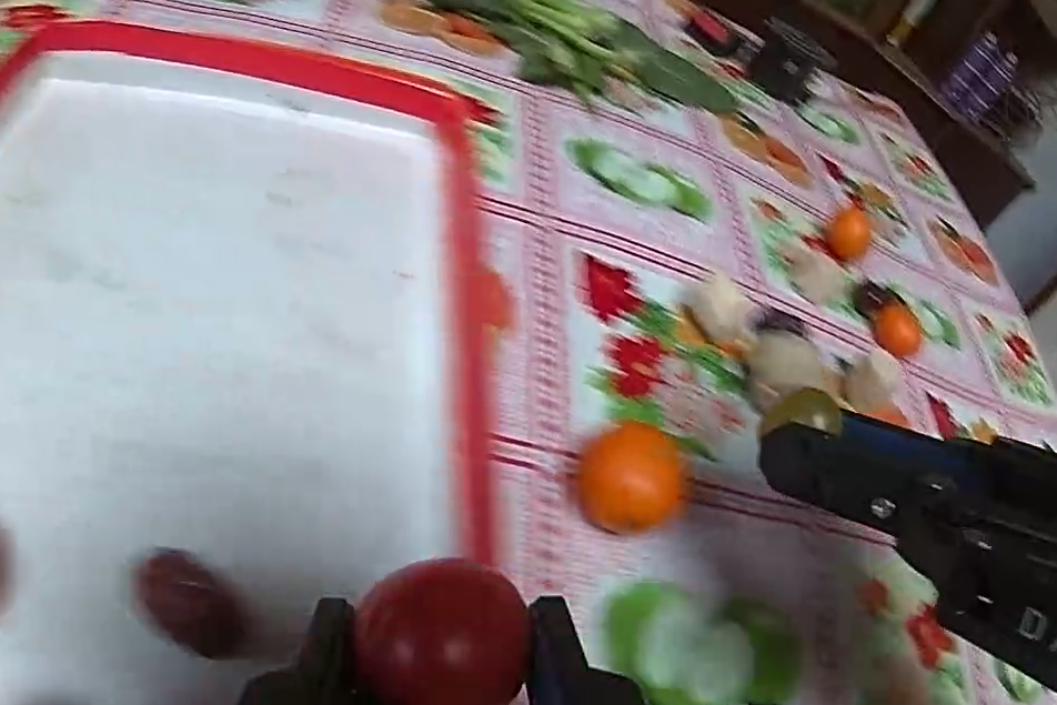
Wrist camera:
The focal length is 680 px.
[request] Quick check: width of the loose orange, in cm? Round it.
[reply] 4 centimeters
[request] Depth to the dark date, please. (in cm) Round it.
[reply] 14 centimeters
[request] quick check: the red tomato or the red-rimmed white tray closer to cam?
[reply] the red tomato
